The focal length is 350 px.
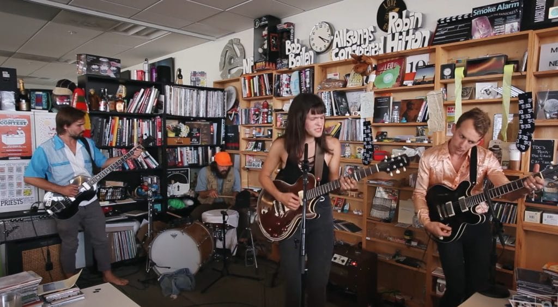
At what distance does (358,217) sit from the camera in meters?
3.68

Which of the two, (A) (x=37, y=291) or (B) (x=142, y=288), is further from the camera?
(B) (x=142, y=288)

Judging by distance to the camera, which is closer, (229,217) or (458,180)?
(458,180)

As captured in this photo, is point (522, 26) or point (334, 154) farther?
point (522, 26)

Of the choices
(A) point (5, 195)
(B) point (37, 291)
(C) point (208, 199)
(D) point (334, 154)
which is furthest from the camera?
(C) point (208, 199)

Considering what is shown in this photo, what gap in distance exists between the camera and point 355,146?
3.70m

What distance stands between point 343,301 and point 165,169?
104 inches

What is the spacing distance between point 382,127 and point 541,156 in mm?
1325

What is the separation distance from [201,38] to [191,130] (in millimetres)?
1554

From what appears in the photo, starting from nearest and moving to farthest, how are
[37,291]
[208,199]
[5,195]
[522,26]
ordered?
[37,291], [522,26], [5,195], [208,199]

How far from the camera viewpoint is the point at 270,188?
2.15 meters

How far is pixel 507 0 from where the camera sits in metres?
2.68

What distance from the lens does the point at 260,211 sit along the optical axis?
7.63 feet

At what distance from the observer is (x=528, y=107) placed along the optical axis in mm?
2520

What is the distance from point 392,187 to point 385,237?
54cm

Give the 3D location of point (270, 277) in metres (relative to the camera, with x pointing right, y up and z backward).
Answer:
(-0.09, -1.30, -3.68)

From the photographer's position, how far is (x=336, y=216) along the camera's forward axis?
3846mm

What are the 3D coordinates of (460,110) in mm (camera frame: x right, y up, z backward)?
(1474, 345, -2838)

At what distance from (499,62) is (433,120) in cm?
64

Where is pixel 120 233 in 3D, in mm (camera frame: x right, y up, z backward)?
(-1760, -881, -3877)

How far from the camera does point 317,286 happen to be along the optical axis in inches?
79.2

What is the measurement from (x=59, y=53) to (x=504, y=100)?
7.33 m

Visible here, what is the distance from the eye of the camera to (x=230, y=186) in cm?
438
